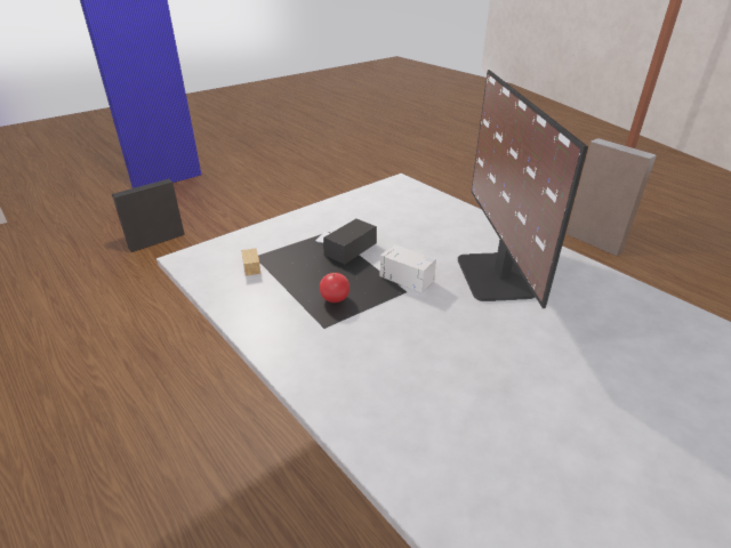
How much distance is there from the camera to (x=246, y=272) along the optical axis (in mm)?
1375

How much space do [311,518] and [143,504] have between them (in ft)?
1.699

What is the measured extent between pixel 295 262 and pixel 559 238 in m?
0.739

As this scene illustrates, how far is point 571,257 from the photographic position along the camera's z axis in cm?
147.2

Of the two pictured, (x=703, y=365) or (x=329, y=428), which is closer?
(x=329, y=428)

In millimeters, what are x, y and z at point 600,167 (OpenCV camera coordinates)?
(1212, -551, 2592)

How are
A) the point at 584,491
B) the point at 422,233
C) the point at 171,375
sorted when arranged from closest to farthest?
the point at 584,491
the point at 422,233
the point at 171,375

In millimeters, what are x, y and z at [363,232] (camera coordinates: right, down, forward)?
(-5, -121, 1461)

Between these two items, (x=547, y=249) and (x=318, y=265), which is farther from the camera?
(x=318, y=265)

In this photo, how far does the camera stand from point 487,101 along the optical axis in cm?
136.8

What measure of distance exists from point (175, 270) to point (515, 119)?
98.1 cm

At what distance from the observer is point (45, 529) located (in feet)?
4.809

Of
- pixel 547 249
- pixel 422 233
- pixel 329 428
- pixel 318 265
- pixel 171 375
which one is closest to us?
pixel 329 428

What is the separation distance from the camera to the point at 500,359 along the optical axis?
112.2 cm

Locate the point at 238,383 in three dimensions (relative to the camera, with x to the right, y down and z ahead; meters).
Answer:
(-0.492, 0.422, 1.940)

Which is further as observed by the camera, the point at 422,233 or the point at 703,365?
the point at 422,233

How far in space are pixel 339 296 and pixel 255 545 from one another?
781mm

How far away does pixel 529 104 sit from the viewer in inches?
43.16

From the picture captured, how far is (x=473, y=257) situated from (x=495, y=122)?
1.231 ft

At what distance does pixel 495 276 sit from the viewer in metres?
1.370

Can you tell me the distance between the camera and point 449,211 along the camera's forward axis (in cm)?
170.7

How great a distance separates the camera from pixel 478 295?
1.301 meters

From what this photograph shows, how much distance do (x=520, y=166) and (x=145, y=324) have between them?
1.768 metres
